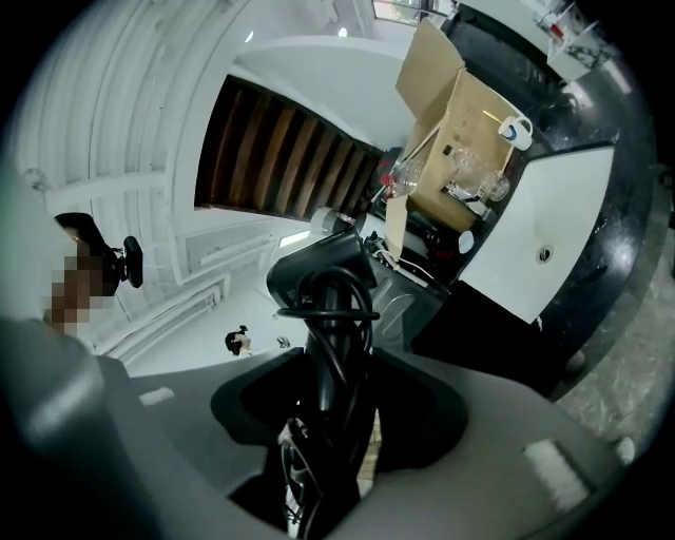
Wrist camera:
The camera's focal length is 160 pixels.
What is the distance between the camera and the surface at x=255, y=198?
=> about 1.67 metres
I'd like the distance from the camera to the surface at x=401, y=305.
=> about 0.78 metres
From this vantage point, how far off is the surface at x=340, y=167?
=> about 1.94 metres
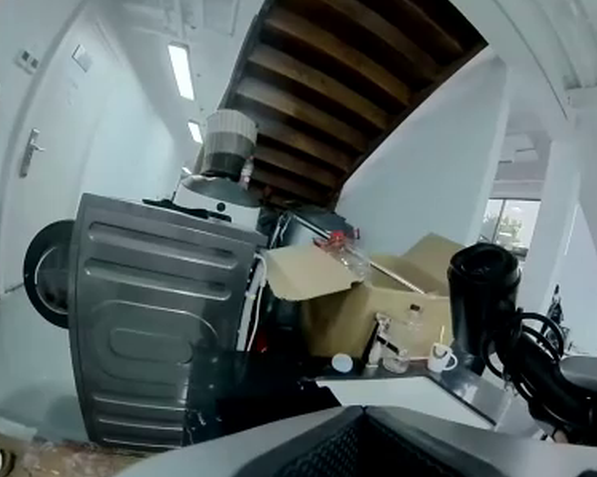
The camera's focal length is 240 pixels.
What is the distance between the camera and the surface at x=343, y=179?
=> about 2.51 metres
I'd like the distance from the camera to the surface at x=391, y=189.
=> about 1.88 metres
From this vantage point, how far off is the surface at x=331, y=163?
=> about 2.34 metres
